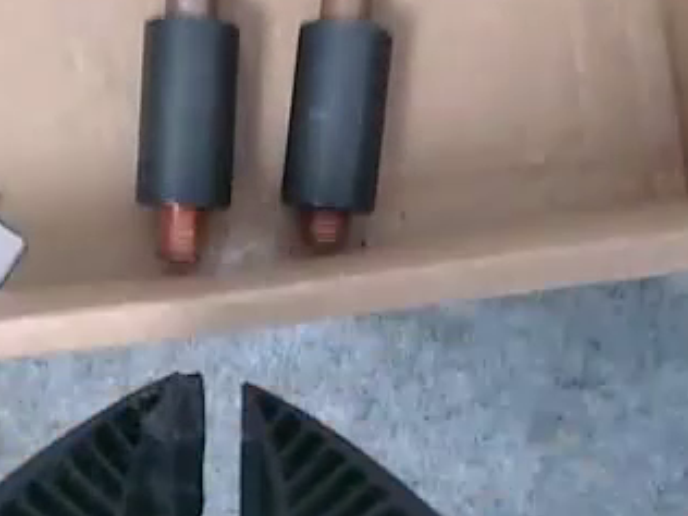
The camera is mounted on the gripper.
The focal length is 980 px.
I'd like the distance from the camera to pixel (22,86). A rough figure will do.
19 cm
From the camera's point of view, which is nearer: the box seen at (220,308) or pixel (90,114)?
The box seen at (220,308)
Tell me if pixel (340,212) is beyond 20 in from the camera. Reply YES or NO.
NO
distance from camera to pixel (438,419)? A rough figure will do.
20 cm
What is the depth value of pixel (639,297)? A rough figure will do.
21 cm
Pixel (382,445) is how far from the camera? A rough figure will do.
20 cm
